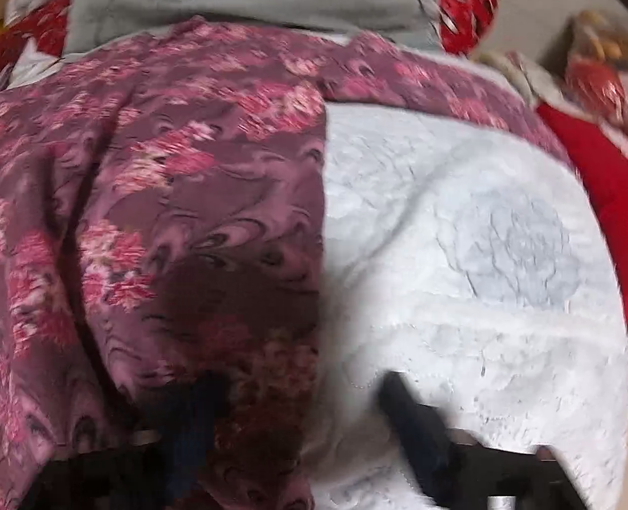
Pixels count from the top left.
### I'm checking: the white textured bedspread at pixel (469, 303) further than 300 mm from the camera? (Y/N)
N

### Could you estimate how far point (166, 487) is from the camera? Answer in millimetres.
53

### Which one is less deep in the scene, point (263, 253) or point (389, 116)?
point (263, 253)

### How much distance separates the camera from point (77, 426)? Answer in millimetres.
70

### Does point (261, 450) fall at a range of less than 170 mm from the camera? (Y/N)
Y

